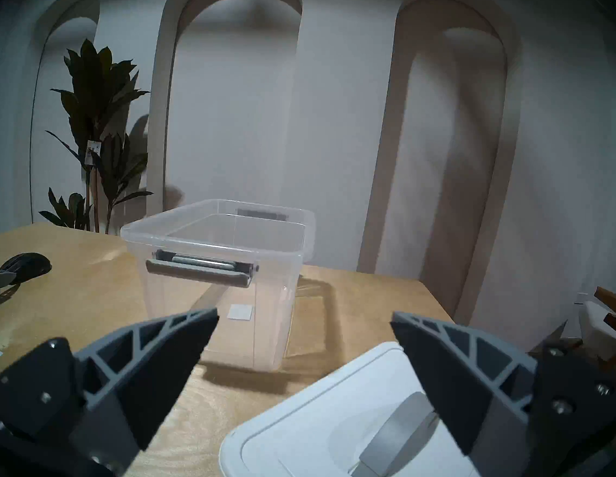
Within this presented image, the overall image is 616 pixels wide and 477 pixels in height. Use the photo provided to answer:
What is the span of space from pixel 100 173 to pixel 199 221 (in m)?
1.31

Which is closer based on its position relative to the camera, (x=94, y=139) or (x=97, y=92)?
(x=97, y=92)

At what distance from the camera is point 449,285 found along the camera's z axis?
1777 mm

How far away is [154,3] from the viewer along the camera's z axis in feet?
3.99

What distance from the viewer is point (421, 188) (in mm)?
1639

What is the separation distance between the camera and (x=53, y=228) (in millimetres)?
707

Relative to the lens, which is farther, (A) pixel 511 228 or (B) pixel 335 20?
(A) pixel 511 228

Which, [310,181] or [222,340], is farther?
[310,181]

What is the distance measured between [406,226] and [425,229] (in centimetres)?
13.0

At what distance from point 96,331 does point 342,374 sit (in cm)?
34.4

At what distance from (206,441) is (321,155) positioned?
4.502ft

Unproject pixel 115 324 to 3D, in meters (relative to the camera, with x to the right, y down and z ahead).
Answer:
(-0.286, 0.128, 0.355)

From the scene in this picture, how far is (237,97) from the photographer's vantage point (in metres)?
1.53

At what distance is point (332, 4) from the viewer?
1.23 meters

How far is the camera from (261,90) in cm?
151.1

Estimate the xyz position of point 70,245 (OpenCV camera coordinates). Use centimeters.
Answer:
(-62.7, 1.9, 60.2)

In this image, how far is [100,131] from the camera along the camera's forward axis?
4.202ft
